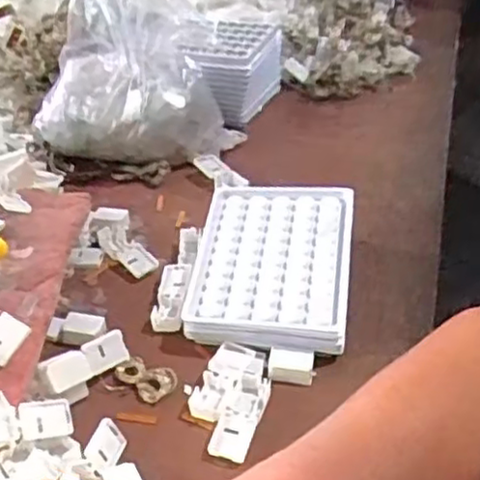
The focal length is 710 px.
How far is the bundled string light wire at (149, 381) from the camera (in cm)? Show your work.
Endpoints: (126, 361), (168, 396)
True span ~ 3.2 cm
Span in the image = sqrt((168 - 126)**2 + (396 - 361)**2) = 55 px
Depth = focal length * true span / span in the image = 710 * 3.2 / 55 = 41.3 cm
